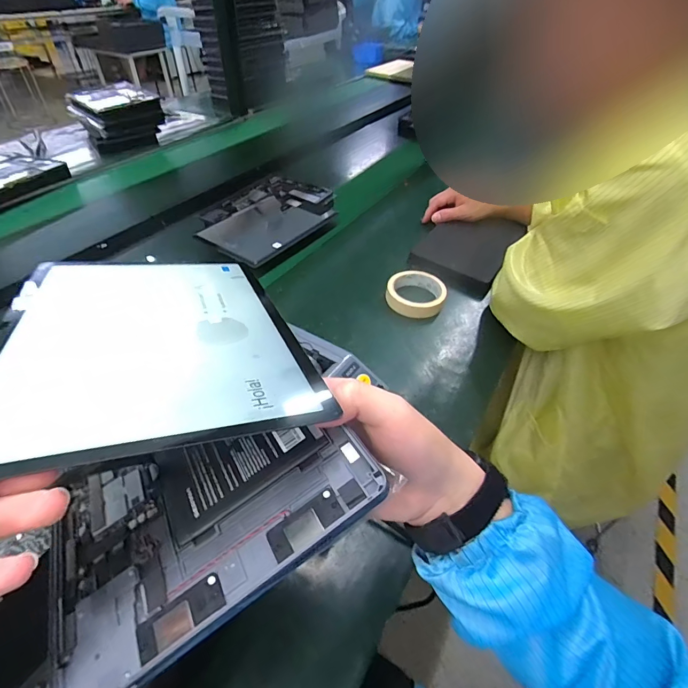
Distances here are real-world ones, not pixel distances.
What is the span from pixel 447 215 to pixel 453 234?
0.134ft

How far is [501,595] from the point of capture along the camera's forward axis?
240mm

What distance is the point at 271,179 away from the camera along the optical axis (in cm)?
96.1

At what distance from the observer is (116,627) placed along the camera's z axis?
185 millimetres

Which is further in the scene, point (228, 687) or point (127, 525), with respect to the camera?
point (228, 687)

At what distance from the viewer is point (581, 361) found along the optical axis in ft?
2.141

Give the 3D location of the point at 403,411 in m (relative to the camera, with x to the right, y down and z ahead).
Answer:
(0.032, 0.037, 0.223)

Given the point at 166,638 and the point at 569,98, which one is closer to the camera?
the point at 166,638

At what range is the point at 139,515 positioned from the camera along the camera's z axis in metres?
0.224

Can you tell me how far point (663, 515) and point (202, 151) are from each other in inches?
68.28

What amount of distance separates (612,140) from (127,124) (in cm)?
112.8

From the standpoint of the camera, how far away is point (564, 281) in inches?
19.70

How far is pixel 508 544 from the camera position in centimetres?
24.9

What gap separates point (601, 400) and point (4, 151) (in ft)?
5.026

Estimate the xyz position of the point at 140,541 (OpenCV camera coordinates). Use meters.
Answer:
(-0.107, 0.103, 0.214)

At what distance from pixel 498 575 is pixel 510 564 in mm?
10

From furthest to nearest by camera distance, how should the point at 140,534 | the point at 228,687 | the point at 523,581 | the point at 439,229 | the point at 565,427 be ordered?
the point at 439,229 → the point at 565,427 → the point at 228,687 → the point at 523,581 → the point at 140,534

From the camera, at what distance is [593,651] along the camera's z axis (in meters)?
0.251

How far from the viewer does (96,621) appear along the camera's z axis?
18.9 cm

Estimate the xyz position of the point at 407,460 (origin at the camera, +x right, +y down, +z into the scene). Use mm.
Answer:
(35, 65, 227)

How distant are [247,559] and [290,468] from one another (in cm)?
4.7

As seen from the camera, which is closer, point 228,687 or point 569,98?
point 228,687

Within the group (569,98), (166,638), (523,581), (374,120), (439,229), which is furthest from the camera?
(374,120)
